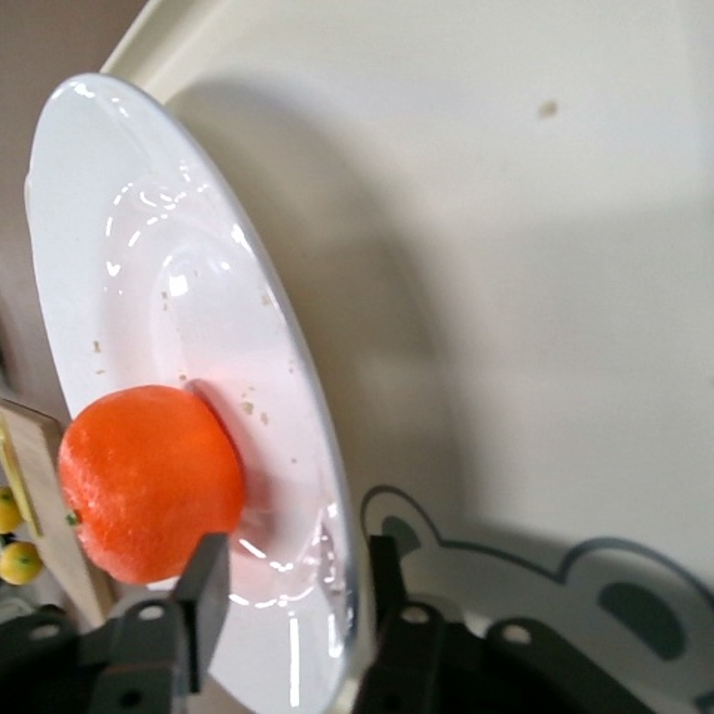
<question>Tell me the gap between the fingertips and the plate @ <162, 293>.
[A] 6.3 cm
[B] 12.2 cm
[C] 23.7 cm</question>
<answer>B</answer>
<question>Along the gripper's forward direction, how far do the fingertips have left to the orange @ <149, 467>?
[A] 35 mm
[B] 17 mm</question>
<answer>A</answer>
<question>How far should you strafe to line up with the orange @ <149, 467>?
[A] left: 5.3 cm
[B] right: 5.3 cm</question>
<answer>A</answer>
